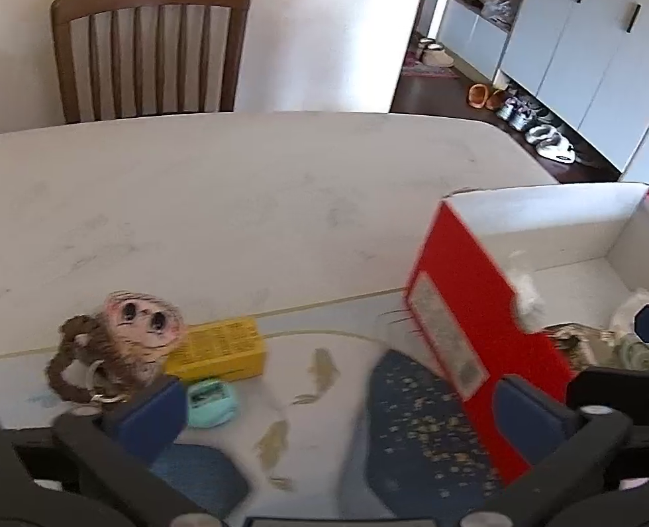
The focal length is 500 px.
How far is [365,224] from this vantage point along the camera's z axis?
1.581 feet

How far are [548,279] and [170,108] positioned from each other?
102.4 centimetres

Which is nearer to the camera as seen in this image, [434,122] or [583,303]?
[583,303]

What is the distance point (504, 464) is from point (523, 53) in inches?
103.14

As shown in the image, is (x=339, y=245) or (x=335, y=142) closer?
(x=339, y=245)

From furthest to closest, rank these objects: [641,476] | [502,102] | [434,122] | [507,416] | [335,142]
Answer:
[502,102]
[434,122]
[335,142]
[507,416]
[641,476]

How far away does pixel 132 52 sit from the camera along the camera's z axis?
1033 millimetres

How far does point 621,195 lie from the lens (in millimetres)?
436

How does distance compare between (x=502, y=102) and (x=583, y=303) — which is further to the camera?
(x=502, y=102)

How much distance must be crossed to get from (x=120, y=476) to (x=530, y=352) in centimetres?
26.2

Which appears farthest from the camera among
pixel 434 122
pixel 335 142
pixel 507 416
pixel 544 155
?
pixel 544 155

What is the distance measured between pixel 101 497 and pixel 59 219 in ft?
1.347

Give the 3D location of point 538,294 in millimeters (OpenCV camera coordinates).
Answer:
(208, 30, 452)

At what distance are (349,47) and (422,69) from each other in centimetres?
162.2

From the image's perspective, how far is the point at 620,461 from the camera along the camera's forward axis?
77 millimetres

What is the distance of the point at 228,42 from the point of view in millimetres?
1080

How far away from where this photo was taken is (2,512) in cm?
5.3

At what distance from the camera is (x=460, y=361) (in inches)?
13.83

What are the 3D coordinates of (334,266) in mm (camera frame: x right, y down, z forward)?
(8, 3, 435)

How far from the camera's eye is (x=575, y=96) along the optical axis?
6.995ft

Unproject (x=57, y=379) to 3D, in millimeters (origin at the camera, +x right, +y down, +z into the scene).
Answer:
(-172, 75, 280)

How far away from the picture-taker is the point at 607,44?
1.866m

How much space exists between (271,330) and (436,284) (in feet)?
0.428
